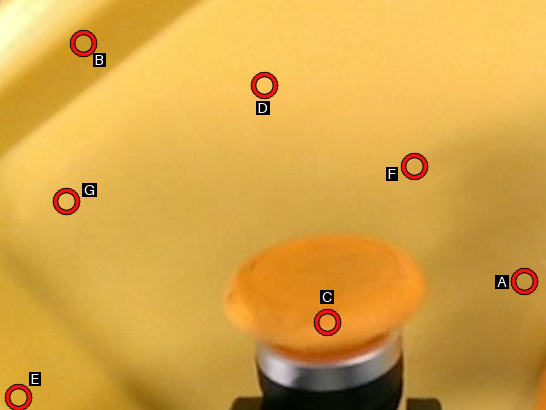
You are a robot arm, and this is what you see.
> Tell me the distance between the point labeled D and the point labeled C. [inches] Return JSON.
{"value_in": 3.1}
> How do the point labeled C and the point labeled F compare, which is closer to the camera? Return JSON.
{"value": "point labeled C"}
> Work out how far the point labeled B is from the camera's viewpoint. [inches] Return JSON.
{"value_in": 7.2}
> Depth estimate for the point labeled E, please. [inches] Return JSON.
{"value_in": 8.3}
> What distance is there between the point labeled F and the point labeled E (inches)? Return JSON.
{"value_in": 4.8}
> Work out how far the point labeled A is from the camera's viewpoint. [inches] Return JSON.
{"value_in": 8.0}
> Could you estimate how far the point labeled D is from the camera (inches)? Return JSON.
{"value_in": 7.6}
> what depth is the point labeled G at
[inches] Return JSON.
{"value_in": 8.4}
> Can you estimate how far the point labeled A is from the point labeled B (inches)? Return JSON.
{"value_in": 5.2}
